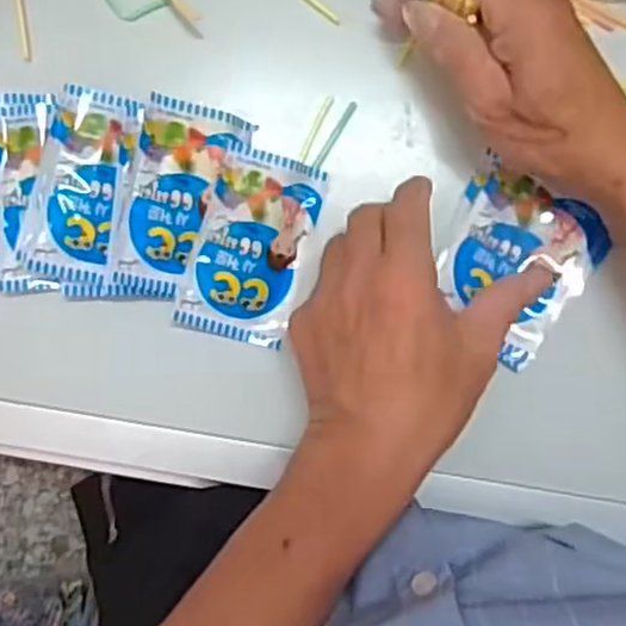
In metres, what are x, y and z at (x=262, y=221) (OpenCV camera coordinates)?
(-0.029, -0.051, 0.432)

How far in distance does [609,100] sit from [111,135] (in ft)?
0.824

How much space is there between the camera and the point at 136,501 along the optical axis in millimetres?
560

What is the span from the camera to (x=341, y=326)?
0.379m

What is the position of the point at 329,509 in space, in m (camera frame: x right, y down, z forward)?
(0.006, 0.085, 0.363)

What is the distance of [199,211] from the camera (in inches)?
16.86

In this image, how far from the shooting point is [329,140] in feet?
1.468

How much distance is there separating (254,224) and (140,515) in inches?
9.42

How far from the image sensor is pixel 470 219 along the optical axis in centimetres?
44.7

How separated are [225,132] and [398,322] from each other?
0.151m

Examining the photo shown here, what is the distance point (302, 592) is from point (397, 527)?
5.3cm

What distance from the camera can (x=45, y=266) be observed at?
432 mm

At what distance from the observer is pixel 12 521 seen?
3.643ft

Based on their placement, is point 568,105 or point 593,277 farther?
point 593,277

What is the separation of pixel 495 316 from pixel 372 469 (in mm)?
101

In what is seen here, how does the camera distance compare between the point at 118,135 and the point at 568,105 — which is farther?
the point at 118,135

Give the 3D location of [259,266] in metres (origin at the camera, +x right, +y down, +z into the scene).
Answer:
(-0.031, -0.027, 0.438)

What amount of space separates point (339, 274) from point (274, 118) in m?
0.184

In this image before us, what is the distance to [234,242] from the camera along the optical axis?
43.3 cm

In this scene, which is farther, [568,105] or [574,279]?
[574,279]

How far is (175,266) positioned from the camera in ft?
1.402
